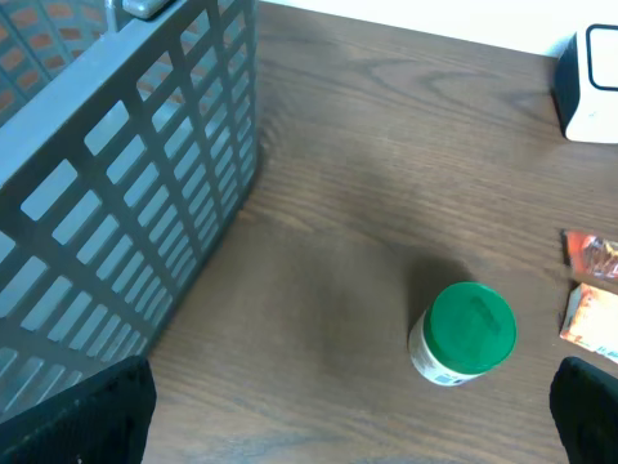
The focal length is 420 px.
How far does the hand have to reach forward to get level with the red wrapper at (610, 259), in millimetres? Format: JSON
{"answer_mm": 312}
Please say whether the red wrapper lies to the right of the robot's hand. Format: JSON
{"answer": true}
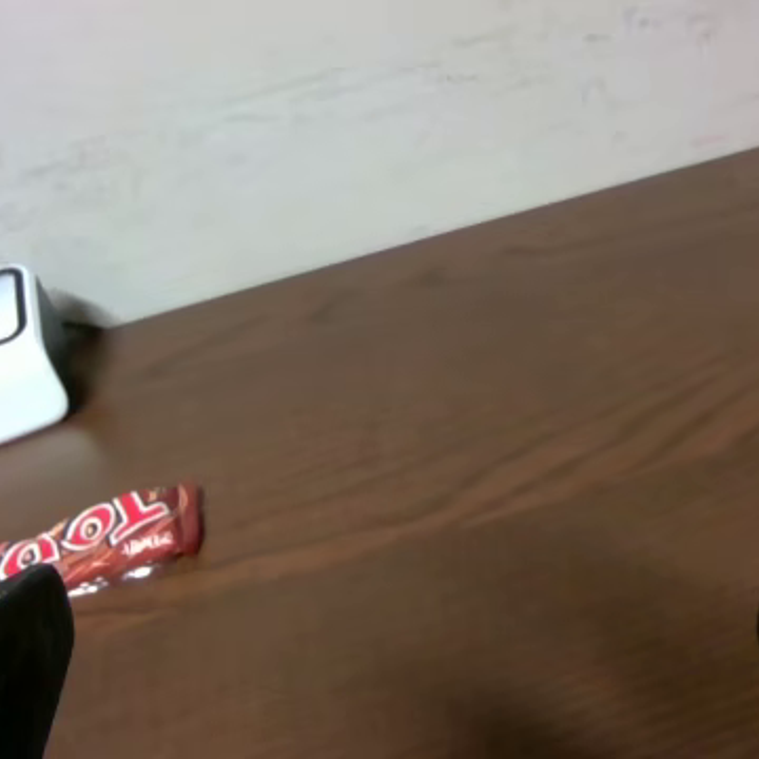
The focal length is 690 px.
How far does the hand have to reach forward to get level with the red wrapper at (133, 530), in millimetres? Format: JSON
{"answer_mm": 204}
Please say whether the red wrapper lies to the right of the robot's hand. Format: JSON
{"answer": false}
